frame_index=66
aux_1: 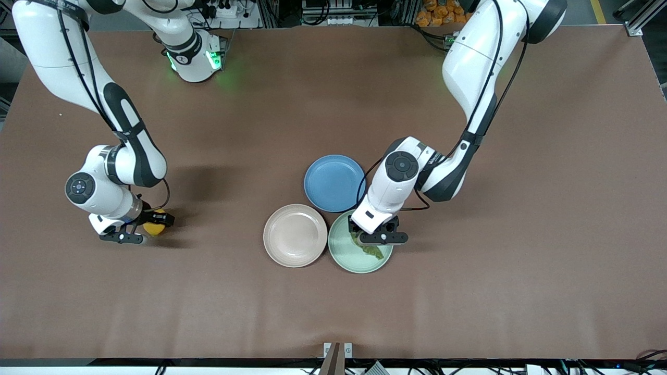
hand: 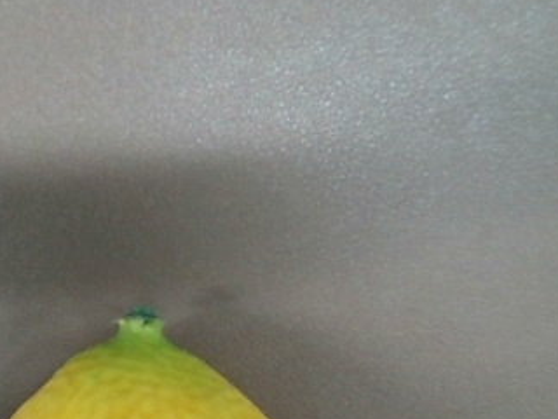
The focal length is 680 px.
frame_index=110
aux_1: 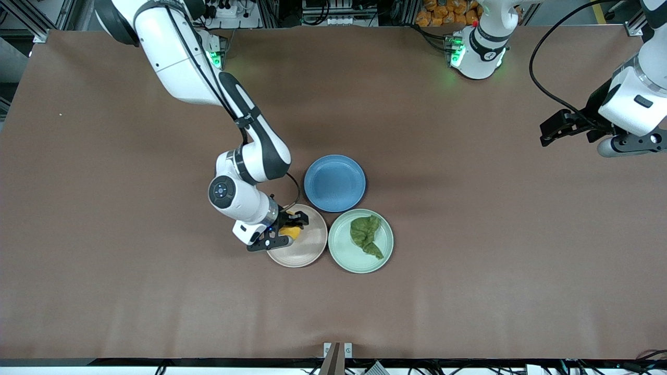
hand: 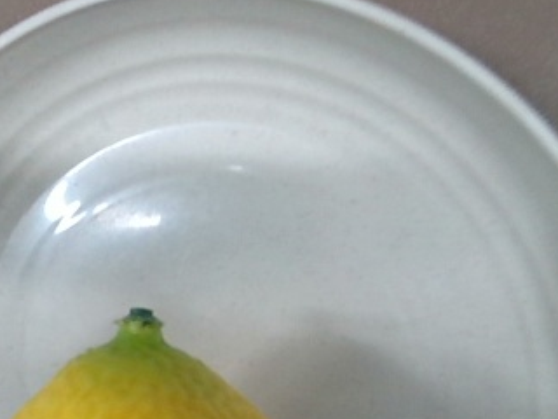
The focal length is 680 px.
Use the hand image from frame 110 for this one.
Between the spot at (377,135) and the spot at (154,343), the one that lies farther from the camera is the spot at (377,135).
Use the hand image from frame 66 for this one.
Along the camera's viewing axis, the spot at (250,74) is 135 mm out.
